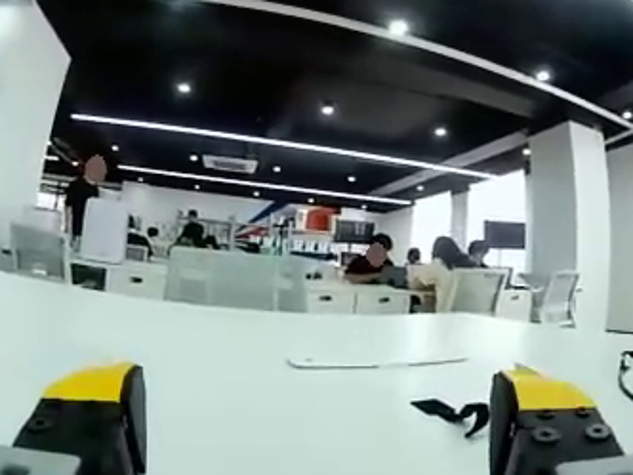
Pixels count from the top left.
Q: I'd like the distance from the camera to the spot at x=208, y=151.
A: About 5405 millimeters.
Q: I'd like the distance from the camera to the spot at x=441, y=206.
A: About 6156 millimeters.
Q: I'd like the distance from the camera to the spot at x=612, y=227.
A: About 4368 millimeters.
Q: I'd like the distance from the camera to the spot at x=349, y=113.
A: About 4795 millimeters.
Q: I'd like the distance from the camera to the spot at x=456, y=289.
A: About 2401 millimeters.
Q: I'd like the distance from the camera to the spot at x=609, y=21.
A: About 2337 millimeters.
